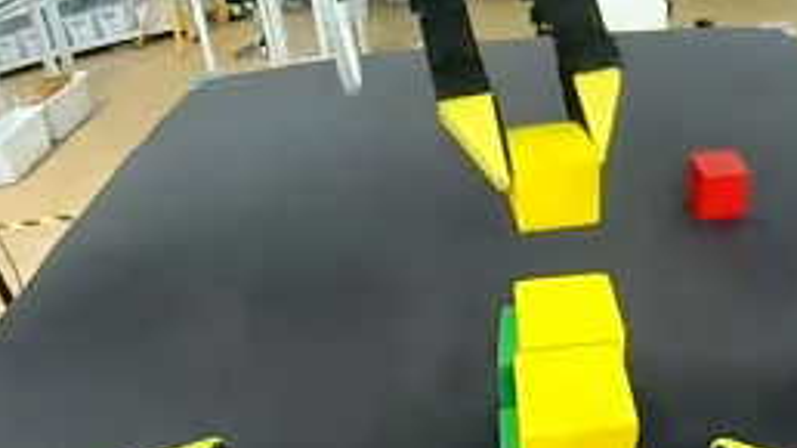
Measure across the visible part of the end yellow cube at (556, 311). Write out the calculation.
Real size ≈ 3.1 cm
Edge pixels: (514, 313), (619, 310)
Size in pixels = √((619 - 514)² + (313 - 310)²) = 105 px
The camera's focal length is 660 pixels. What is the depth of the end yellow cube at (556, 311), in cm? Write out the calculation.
Distance = focal length × real size / size in pixels = 660 × 3.1 / 105 = 19.5 cm
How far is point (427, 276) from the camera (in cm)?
35.8
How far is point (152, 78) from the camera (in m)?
3.19
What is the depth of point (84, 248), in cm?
41.1
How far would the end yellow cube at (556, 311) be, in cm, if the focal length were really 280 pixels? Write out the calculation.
Distance = focal length × real size / size in pixels = 280 × 3.1 / 105 = 8.3 cm
